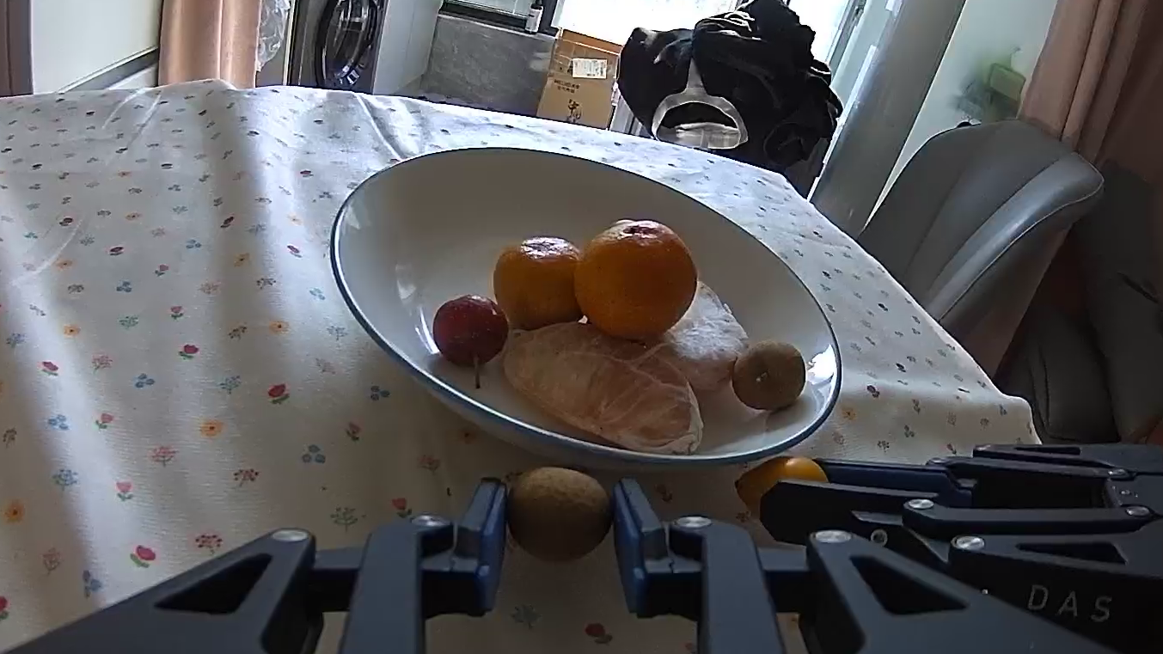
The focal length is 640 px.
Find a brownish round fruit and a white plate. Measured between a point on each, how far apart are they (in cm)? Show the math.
Brownish round fruit: at (558, 513), depth: about 13.2 cm
White plate: at (399, 199), depth: about 26.0 cm
Gap across the image: about 11.8 cm
Depth gap = 26.0 - 13.2 = 12.8 cm
Straight-line distance = sqrt(gap across the image^2 + depth gap^2) = sqrt(11.8^2 + 12.8^2) = 17.4 cm
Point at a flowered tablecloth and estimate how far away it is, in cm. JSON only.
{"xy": [98, 285], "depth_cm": 21.0}
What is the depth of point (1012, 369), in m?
1.117
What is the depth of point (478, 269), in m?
0.275
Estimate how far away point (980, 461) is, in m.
0.172
